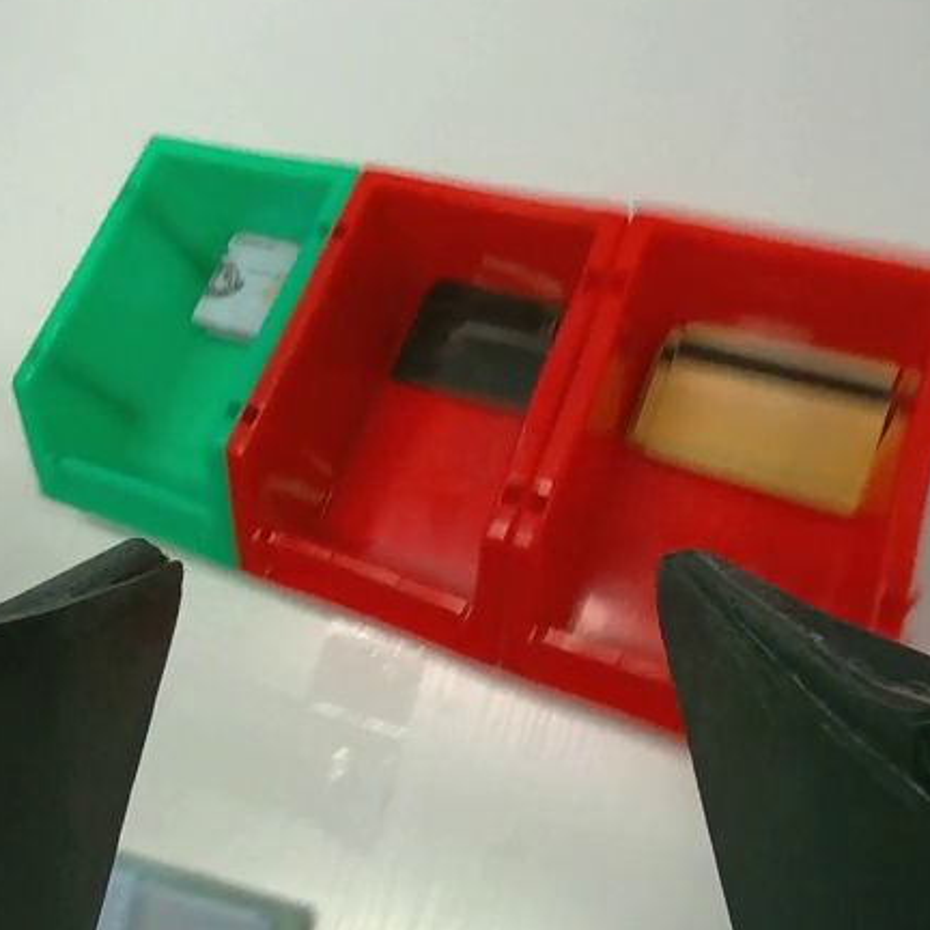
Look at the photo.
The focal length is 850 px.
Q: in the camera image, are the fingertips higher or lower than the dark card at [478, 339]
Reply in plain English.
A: In the camera image, the fingertips appear lower than the dark card at [478, 339].
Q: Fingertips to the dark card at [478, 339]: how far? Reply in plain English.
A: The dark card at [478, 339] sits 26 cm from the gripper's fingertips.
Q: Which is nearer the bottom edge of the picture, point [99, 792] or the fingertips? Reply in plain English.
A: Point [99, 792] is closer to the bottom edge than the fingertips.
